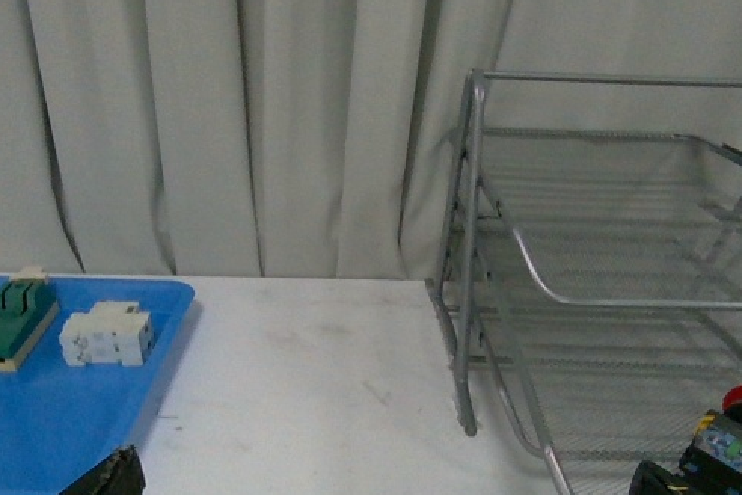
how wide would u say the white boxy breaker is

8.4 centimetres

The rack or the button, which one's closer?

The button

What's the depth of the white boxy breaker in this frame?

56.8 centimetres

